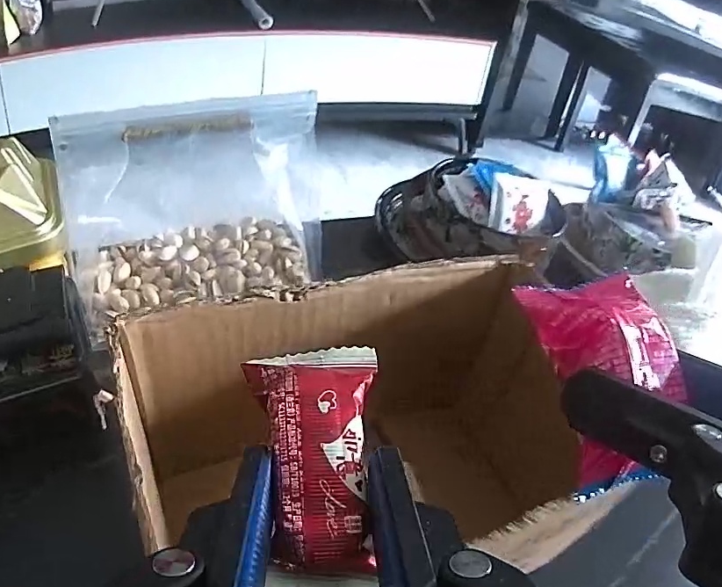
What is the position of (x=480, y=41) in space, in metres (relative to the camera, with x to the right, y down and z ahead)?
(0.349, -0.716, 1.394)

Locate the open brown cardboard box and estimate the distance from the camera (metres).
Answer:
(444, 380), 0.372 metres

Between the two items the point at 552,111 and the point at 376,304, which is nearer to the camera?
the point at 376,304

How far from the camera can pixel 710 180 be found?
191.1 centimetres

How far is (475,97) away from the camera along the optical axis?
1.529 m

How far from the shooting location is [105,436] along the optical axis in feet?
1.119

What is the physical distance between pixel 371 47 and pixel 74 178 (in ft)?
3.670

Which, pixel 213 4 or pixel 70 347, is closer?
pixel 70 347

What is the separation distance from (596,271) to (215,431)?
44.3 centimetres

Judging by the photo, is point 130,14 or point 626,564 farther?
point 130,14

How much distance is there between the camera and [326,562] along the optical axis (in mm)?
102

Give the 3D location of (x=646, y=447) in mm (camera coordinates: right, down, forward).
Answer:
(70, 36, 114)

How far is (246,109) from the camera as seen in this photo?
0.377 m

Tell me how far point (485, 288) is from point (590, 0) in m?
1.392

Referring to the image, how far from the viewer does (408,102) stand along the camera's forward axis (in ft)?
4.802

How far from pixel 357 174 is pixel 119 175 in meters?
1.099

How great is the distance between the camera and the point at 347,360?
134 millimetres

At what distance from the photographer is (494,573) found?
2.85 inches
